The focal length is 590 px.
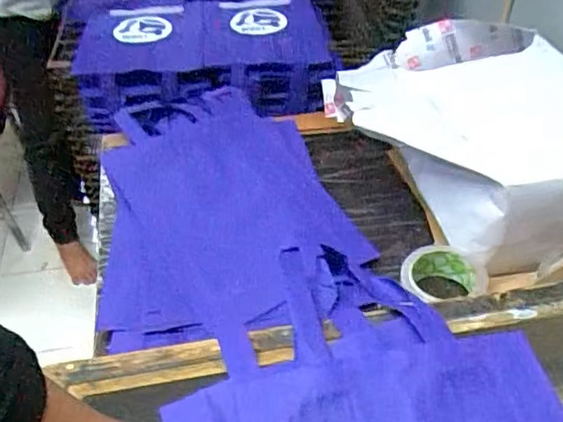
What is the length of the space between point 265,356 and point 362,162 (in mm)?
498

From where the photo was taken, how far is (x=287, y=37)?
3.913 feet

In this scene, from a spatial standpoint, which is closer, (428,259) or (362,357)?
(362,357)

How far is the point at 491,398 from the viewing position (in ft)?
1.51

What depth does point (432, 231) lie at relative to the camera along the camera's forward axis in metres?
0.78

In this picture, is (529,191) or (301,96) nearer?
(529,191)

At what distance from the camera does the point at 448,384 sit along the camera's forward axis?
0.47m

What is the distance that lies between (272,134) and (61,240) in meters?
1.11

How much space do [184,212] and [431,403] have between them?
0.52 m

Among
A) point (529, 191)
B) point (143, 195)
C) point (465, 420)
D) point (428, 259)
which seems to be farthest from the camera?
point (143, 195)

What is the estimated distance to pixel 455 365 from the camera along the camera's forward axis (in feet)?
1.57

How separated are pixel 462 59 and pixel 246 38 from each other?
0.49m

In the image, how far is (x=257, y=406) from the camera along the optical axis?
46.3cm

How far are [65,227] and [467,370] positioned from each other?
1.54 meters

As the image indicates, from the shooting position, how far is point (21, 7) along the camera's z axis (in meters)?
1.39

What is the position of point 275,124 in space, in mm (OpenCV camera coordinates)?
(-10, -137, 933)

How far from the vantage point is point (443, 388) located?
0.47m

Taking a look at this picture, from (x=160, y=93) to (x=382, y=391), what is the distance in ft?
2.61

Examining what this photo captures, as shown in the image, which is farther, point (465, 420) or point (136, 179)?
point (136, 179)

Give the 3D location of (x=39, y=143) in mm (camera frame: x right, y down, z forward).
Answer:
(-713, -197, 1740)

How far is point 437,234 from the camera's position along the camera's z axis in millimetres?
773

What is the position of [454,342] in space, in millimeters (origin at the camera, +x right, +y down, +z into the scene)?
(146, 111, 501)

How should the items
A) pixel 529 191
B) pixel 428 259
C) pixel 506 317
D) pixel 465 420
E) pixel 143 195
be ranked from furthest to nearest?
1. pixel 143 195
2. pixel 428 259
3. pixel 529 191
4. pixel 506 317
5. pixel 465 420
